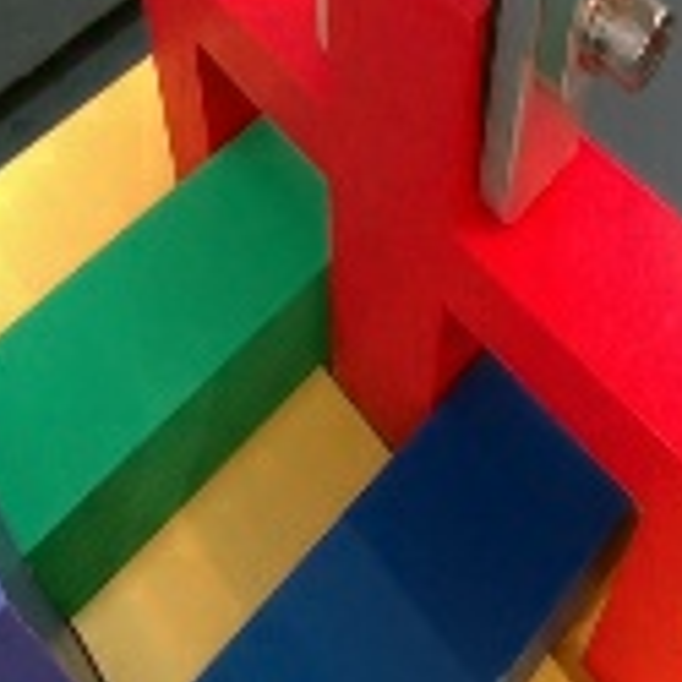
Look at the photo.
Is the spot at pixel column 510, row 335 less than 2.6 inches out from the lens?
No.
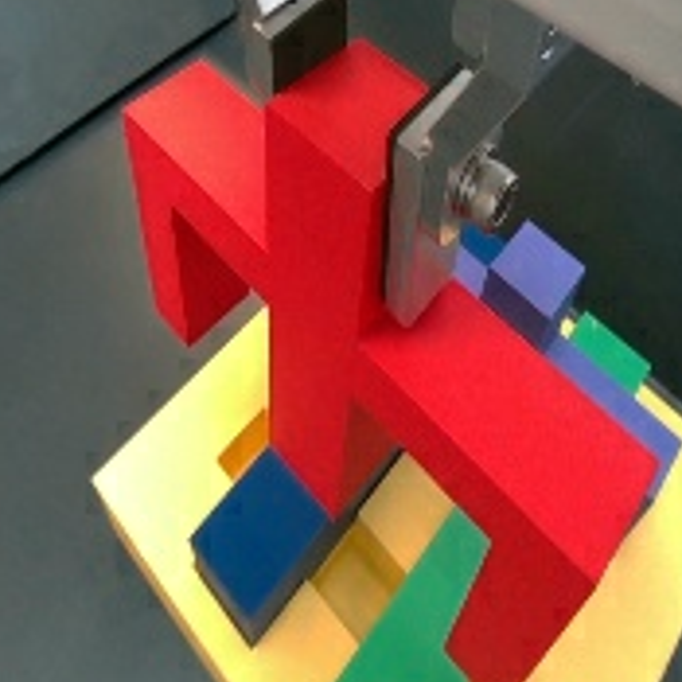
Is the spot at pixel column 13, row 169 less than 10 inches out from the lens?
No.
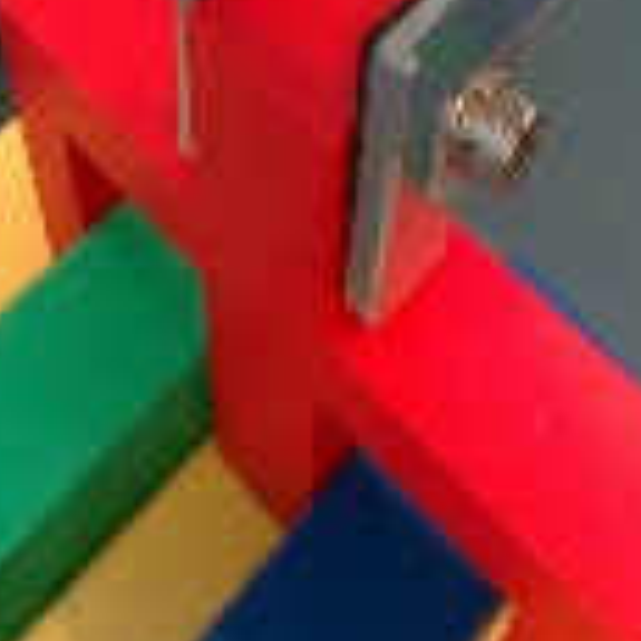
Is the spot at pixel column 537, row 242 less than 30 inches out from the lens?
Yes.
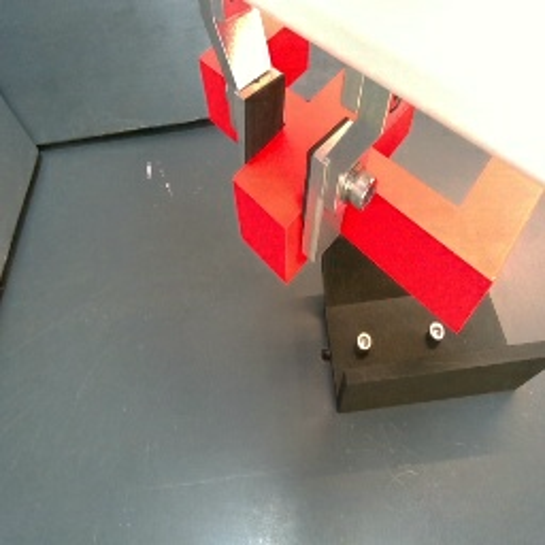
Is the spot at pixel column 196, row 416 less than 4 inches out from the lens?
No.
